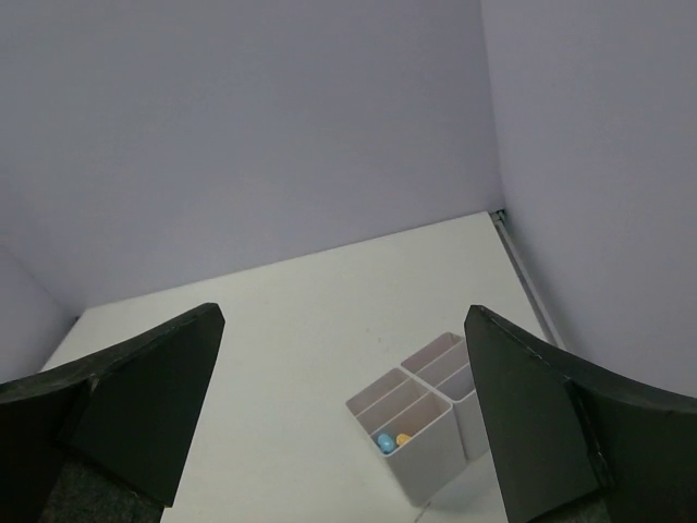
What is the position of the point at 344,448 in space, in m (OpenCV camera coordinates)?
(-0.020, 0.277, 0.622)

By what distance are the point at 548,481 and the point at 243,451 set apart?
2.209 ft

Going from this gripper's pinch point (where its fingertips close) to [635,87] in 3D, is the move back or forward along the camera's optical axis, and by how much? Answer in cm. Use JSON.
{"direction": "forward", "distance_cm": 20.8}

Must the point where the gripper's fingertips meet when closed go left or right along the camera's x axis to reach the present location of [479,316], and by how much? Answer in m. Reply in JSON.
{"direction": "right", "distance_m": 0.044}

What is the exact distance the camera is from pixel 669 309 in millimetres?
388

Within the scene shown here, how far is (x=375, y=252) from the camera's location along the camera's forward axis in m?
0.976

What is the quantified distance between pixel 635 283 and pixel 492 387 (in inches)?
16.09

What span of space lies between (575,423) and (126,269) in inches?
47.12

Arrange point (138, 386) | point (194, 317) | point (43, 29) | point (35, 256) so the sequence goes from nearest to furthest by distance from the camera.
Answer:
point (138, 386), point (194, 317), point (43, 29), point (35, 256)

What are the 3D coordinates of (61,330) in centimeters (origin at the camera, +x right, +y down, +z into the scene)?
(-80.1, 19.5, 114.1)

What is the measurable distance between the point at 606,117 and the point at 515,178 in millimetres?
400

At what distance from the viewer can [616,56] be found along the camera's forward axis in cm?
37.3

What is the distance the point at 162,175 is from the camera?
0.936m

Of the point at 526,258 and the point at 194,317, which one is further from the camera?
the point at 526,258

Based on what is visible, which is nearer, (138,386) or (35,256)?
(138,386)

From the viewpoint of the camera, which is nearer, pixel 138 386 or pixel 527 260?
pixel 138 386

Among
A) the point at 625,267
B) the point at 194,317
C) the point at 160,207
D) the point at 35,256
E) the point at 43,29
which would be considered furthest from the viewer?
the point at 35,256

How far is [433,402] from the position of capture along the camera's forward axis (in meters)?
0.520

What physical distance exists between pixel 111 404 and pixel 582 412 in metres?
0.088

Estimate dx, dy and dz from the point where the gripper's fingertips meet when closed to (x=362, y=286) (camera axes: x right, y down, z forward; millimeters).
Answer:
(14, 39, 748)

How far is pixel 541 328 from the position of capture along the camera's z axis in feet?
2.246

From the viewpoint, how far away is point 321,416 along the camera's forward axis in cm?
67.6

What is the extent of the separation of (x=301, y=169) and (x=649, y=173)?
68.4cm

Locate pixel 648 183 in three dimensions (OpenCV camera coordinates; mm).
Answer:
(256, -66, 373)

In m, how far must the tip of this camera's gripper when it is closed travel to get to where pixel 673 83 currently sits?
0.324

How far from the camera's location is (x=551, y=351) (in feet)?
0.326

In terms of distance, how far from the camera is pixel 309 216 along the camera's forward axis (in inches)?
39.11
